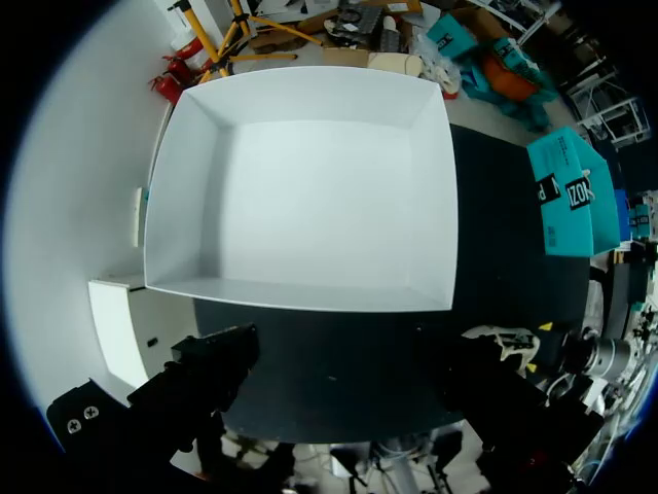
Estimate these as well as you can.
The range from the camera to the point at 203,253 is 342 mm.
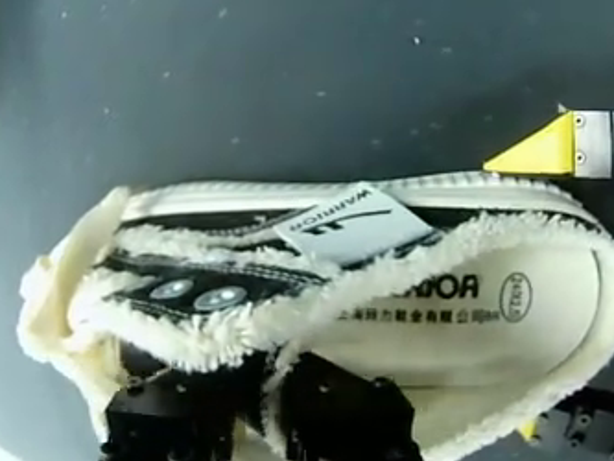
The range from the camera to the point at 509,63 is 128 mm.
